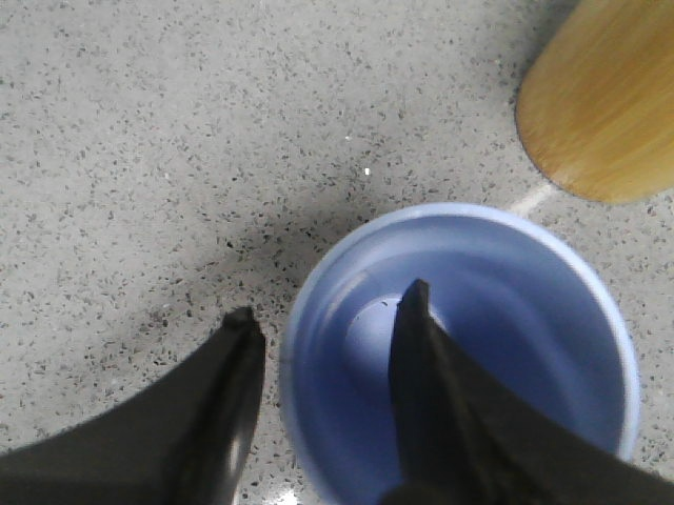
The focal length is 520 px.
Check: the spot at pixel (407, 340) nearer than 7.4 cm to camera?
no

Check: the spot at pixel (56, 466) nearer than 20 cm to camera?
yes

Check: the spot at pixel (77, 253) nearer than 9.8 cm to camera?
no

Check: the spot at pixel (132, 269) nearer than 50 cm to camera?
yes

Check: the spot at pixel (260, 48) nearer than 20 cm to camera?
no

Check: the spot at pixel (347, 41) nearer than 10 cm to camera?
no

